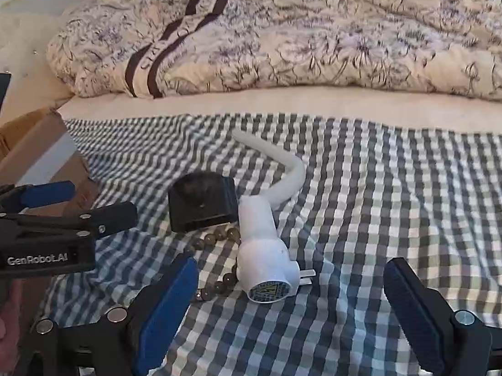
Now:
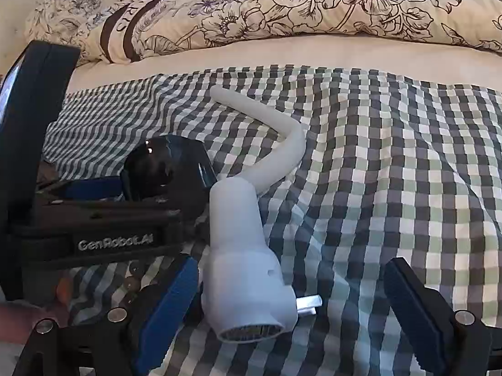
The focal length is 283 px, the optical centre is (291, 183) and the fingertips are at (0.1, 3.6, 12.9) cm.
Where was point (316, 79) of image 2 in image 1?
[314, 126]
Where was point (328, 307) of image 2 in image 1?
[320, 277]
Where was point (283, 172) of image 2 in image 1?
[289, 194]
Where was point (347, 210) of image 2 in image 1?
[334, 220]
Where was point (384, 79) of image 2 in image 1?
[366, 127]
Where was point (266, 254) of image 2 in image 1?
[280, 242]
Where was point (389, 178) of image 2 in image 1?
[363, 198]
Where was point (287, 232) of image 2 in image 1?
[292, 232]
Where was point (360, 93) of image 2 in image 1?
[346, 138]
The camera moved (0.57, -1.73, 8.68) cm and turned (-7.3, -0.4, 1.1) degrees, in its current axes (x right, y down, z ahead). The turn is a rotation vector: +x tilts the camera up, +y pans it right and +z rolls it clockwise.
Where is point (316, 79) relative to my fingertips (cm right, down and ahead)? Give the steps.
In image 1: (314, 126)
Lens distortion: small
Corrected for the turn = (314, 126) rotated by (7.3, 0.4, -1.1) degrees = (315, 87)
Shift in y = 87 − 79 = 8 px, too small to triangulate
Depth by eye ≈ 27.0 cm
Right of the camera ≈ 2.5 cm
Down from the camera ≈ -10.5 cm
Offset = (right, down, depth) − fingertips = (2.5, -10.5, 27.0) − (0.1, 3.6, 12.9) = (2.4, -14.1, 14.1) cm
Between the fingers? no
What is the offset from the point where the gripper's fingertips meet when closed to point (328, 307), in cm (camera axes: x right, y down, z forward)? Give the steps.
In image 1: (320, 277)
Lens distortion: small
Corrected for the turn = (320, 277) rotated by (7.3, 0.4, -1.1) degrees = (322, 238)
Shift in y = 238 − 307 = -69 px
Pixels from centre = 238 − 183 = 55 px
Depth = (focal length × move down − pixels from centre × move ahead) ÷ shift = (283 × (-1.73) − 55 × 8.68) ÷ (-69) = (-489.59 − 477.4) ÷ (-69) = -966.99 ÷ (-69) = 14.0 cm
Right of the camera ≈ 2.0 cm
Down from the camera ≈ 6.7 cm
Offset = (right, down, depth) − fingertips = (2.0, 6.7, 14.0) − (0.1, 3.6, 12.9) = (1.9, 3.1, 1.1) cm
Between the fingers? no
